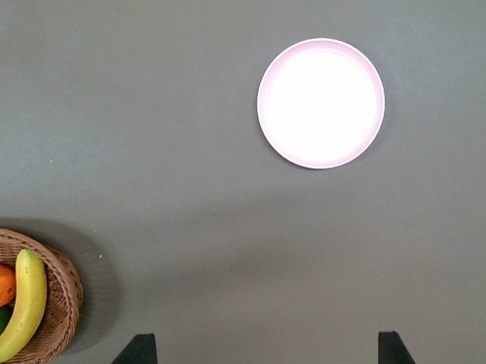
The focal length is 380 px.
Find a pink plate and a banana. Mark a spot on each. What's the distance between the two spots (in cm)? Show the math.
Pink plate: at (321, 100), depth ≈ 59.7 cm
Banana: at (31, 287), depth ≈ 60.8 cm
Gap across the image ≈ 55.9 cm
Depth gap = 60.8 − 59.7 = 1.1 cm
Straight-line distance = √(gap across the image² + depth gap²) = √(55.9² + 1.1²) = 55.9 cm
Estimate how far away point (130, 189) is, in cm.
63.2
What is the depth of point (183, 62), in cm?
59.7
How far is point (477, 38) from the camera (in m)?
0.583
